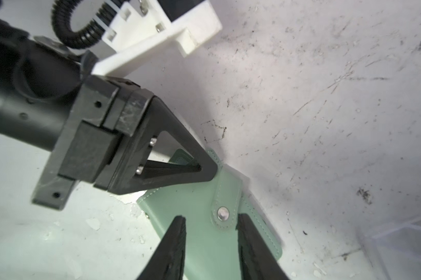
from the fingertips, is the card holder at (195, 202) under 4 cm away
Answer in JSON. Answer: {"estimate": false}
